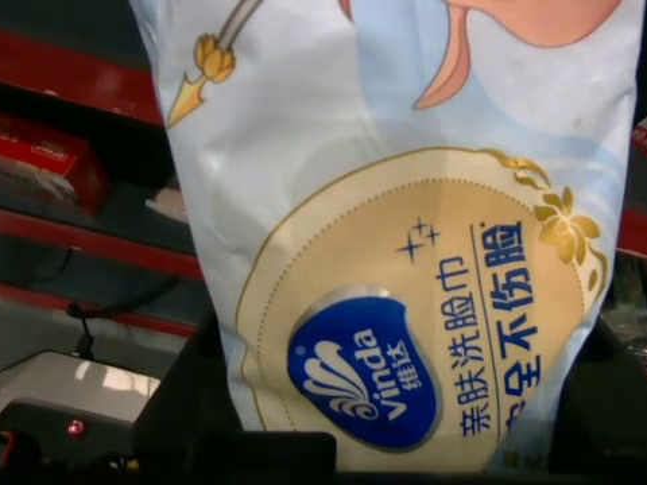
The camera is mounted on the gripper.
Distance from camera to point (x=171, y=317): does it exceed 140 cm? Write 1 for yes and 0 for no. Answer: 0
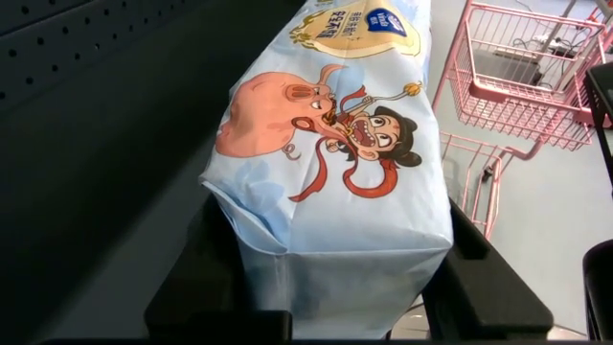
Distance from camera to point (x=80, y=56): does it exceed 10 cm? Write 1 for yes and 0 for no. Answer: 1
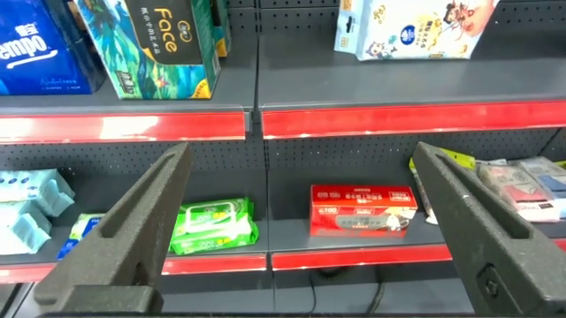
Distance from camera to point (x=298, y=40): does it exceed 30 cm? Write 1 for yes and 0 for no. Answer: 1
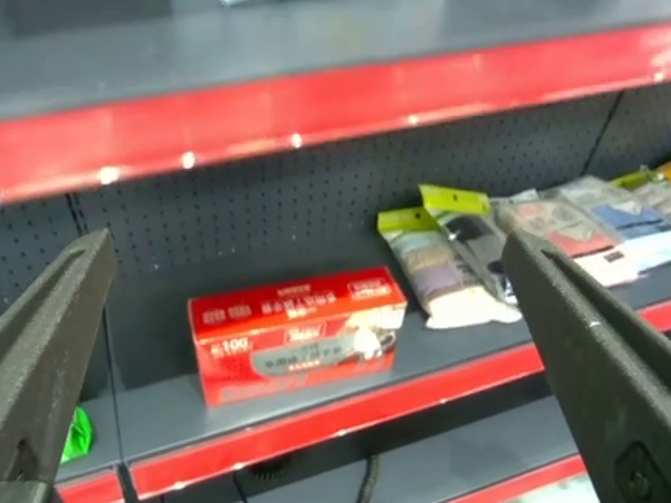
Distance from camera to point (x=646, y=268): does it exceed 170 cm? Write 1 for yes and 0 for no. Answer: 0
